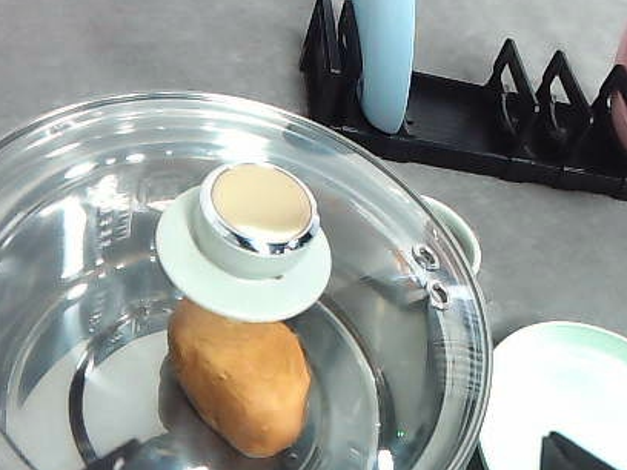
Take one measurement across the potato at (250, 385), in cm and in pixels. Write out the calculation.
True size ~ 7.1 cm
Endpoints: (173, 367), (307, 399)
Apparent size = sqrt((307 - 173)**2 + (399 - 367)**2) = 138 px
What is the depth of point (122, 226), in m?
0.366
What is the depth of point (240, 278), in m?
0.266
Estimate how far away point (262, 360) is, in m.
0.331
